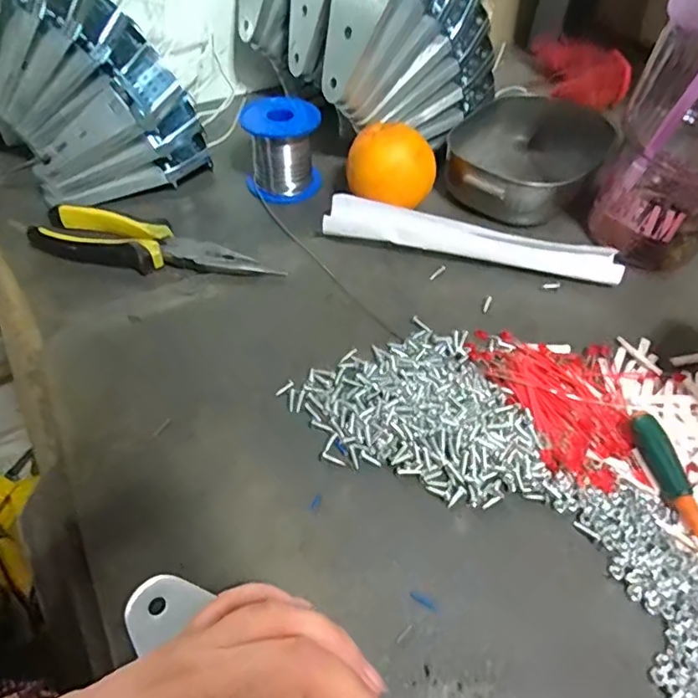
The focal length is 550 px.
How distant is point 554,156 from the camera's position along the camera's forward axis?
1.792ft

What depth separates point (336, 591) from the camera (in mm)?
266

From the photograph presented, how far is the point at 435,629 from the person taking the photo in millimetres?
258

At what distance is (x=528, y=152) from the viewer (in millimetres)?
546

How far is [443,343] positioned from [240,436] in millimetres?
146

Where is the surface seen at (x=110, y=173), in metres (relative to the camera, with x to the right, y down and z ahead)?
(-0.194, -0.143, 0.448)

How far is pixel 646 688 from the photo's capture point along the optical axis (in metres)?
0.245

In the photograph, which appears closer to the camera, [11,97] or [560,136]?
[11,97]

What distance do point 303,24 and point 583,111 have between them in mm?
274

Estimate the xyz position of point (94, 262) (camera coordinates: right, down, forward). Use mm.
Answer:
(-190, -65, 412)

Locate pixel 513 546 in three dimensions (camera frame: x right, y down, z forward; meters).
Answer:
(0.085, 0.102, 0.286)

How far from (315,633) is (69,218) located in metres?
0.365

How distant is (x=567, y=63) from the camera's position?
0.604m

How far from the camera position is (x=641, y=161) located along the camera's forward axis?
0.412 meters

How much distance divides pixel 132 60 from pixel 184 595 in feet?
1.418

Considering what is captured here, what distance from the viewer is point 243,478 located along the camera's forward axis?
0.997 feet

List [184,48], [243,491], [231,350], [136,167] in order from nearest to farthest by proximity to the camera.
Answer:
[243,491] < [231,350] < [136,167] < [184,48]

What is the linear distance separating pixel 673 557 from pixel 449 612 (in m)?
0.119

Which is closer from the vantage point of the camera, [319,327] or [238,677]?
[238,677]

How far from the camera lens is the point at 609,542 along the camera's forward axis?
285 mm

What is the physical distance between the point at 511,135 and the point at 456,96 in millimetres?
89

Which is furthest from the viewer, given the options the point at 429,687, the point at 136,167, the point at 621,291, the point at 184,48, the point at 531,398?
the point at 184,48
